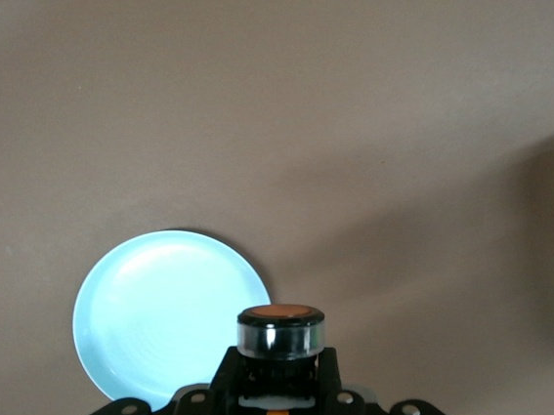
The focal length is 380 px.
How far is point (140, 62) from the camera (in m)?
0.345
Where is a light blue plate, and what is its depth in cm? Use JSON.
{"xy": [158, 305], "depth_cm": 36.2}
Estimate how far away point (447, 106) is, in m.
0.382
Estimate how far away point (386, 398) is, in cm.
40.9
